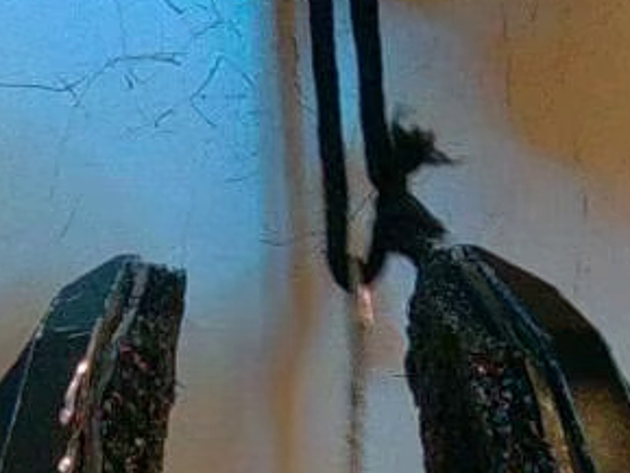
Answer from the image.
Query: Tell me the distance from the camera to the point at (x=57, y=330). (in mm) A rough figure will do. Leave out the unit.
Result: 84
Query: Work out how far the point at (x=114, y=312) is from the camera's viewpoint. (in mm) A rough figure will do. Leave out the unit.
Result: 88
Query: Who is nearer to the camera, the point at (x=463, y=439) or the point at (x=1, y=236)?
Result: point at (x=463, y=439)
Query: Ranking the point at (x=585, y=210) and the point at (x=155, y=227) by distance from the camera, which comes out farther?
Result: point at (x=585, y=210)
